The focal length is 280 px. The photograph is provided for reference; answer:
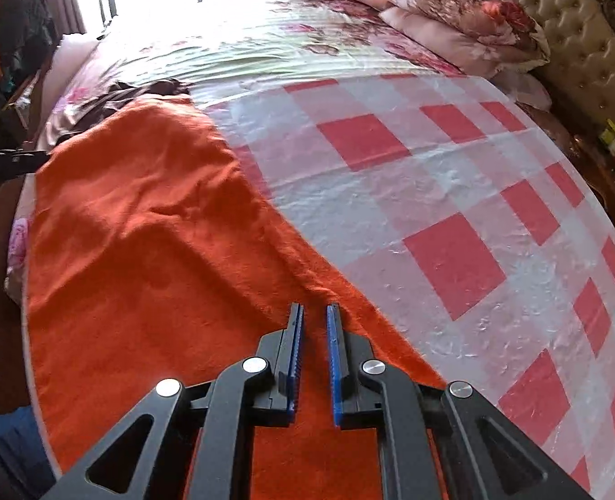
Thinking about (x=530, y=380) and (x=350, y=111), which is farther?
(x=350, y=111)

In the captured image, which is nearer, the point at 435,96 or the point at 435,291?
the point at 435,291

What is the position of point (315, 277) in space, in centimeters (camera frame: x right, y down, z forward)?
(0.4, 1.3, 13.4)

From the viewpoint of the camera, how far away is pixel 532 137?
0.240 metres

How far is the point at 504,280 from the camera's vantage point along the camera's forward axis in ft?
0.492

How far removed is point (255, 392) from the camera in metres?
0.071

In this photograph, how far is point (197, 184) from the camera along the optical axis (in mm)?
157

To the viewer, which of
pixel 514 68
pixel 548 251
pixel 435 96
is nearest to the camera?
pixel 548 251

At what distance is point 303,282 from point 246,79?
681 millimetres

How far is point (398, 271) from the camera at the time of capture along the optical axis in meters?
0.151

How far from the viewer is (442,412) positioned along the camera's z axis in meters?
0.062

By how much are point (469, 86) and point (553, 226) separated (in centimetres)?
22.7

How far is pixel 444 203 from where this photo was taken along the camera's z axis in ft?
0.578

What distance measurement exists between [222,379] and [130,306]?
91 millimetres

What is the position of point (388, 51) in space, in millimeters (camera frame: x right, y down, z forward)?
(285, -709, 782)

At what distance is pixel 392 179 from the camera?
18.3 centimetres

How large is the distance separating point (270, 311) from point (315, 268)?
0.031m

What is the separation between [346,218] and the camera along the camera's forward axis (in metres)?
0.166

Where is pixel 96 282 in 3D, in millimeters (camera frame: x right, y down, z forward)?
(-125, 20, 128)

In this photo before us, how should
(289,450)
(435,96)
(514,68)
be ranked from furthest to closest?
(514,68) > (435,96) > (289,450)

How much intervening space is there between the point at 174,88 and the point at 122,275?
0.603 metres

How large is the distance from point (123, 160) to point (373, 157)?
0.192m

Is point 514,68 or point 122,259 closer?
point 122,259
